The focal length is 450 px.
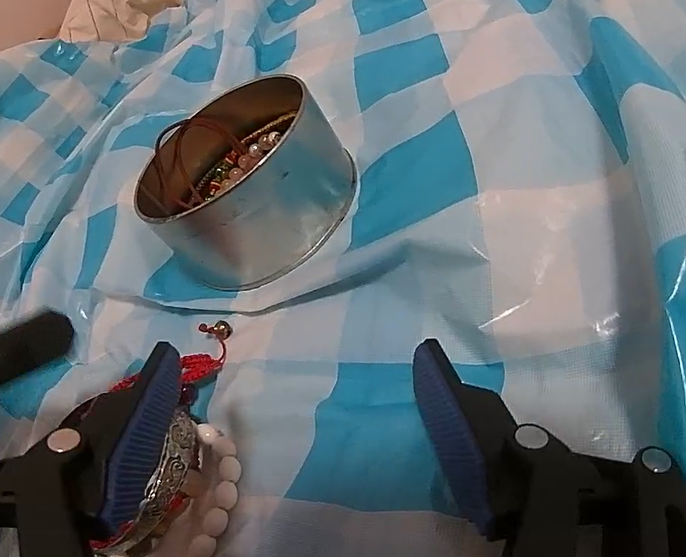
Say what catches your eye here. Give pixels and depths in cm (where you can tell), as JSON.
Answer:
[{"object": "red cord bracelet", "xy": [201, 363]}, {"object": "sheet", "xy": [551, 157], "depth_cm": 14.2}, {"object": "white bead bracelet", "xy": [221, 489]}, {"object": "round metal tin", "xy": [273, 224], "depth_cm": 17.7}, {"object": "silver bangle", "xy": [178, 451]}]

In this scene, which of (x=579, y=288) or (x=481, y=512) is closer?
(x=481, y=512)

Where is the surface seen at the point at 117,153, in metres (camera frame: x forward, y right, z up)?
(0.294, -0.165, 0.091)

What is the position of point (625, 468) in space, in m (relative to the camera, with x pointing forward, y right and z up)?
(0.073, 0.058, -0.039)

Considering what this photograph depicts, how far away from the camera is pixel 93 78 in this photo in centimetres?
48.1

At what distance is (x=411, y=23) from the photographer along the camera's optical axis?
274 mm

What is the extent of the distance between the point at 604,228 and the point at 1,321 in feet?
1.340

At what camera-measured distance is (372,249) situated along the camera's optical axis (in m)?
0.162

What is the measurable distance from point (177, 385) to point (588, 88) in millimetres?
178

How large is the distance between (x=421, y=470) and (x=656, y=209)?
8.7 centimetres

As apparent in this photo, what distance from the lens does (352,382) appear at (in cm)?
14.7

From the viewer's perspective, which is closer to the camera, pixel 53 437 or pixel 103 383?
pixel 53 437

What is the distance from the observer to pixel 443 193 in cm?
15.5

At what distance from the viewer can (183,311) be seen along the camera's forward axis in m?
0.209

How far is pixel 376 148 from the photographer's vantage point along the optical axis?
208mm

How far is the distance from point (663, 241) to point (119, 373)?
0.715ft

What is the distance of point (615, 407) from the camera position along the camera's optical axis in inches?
3.84

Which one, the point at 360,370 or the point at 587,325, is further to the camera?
the point at 360,370
